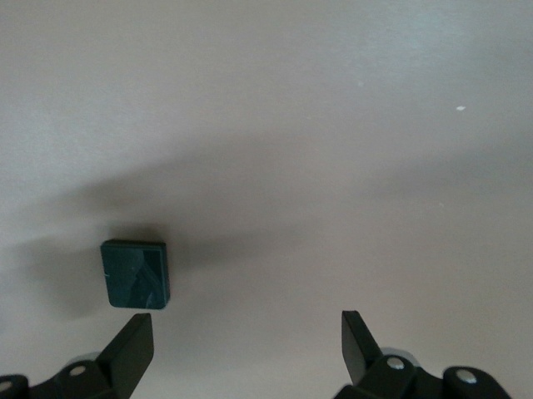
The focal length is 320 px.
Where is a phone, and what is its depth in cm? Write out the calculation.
Location: (135, 274)
Edge pixels: (104, 274), (168, 274)
Span in the image = 168 - 104 = 64 px
Real span ≈ 7.5 cm
Distance from the camera = focal length × real span / span in the image = 320 × 7.5 / 64 = 37.5 cm
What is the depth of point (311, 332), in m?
0.398
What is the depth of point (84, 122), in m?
0.340
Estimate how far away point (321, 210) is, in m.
0.350
